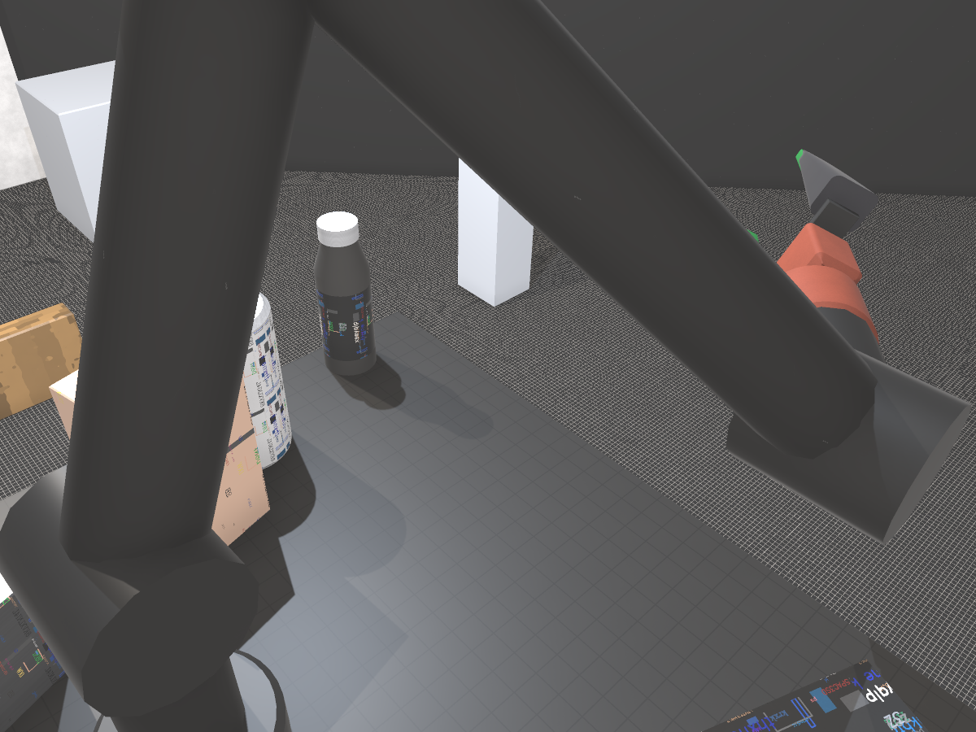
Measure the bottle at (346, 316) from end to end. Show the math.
Physical size: about 13.3 cm
Opposite edges: (335, 211), (353, 374)
Size in pixels = sqrt((353 - 335)^2 + (374 - 211)^2) = 164 px
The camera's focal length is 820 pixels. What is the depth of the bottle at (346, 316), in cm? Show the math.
Depth = focal length * physical size / size in pixels = 820 * 13.3 / 164 = 66.5 cm
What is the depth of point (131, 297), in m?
0.254
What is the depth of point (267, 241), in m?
0.275
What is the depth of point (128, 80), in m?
0.234
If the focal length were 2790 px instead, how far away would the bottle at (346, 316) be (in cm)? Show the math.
Depth = focal length * physical size / size in pixels = 2790 * 13.3 / 164 = 226.3 cm
